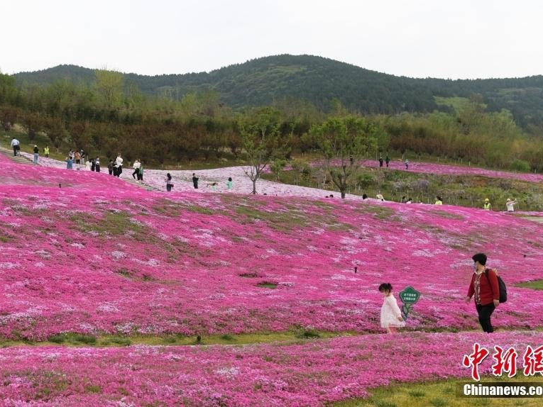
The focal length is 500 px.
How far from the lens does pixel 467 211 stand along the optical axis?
4980 cm

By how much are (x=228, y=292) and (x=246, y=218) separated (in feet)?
50.9

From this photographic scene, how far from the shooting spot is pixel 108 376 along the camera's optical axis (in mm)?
10001

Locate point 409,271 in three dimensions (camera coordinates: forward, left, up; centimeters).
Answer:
(2933, -797, -397)

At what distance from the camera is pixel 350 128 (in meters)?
79.2

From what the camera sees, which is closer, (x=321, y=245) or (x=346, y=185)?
(x=321, y=245)

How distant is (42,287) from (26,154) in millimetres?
52500

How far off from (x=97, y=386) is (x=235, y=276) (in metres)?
15.0

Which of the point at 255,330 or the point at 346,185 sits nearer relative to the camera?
the point at 255,330

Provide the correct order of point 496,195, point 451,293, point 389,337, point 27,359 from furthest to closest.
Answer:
point 496,195 > point 451,293 > point 389,337 > point 27,359

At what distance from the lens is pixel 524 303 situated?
21.0 metres

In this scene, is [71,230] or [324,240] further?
[324,240]

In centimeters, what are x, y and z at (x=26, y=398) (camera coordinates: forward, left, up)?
(873, 433, -345)

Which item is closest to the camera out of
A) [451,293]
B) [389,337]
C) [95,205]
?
[389,337]

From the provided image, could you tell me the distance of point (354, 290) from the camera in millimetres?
22536

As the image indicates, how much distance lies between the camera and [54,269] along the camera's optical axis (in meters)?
20.9

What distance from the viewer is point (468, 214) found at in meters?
47.7

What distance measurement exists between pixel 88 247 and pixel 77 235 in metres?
1.63

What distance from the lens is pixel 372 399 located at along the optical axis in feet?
32.5

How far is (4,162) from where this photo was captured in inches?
2064

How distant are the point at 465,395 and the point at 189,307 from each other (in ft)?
33.8

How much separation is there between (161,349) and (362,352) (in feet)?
16.5

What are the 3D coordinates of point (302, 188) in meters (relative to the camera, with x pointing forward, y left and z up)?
(72.55, -4.39, 2.10)
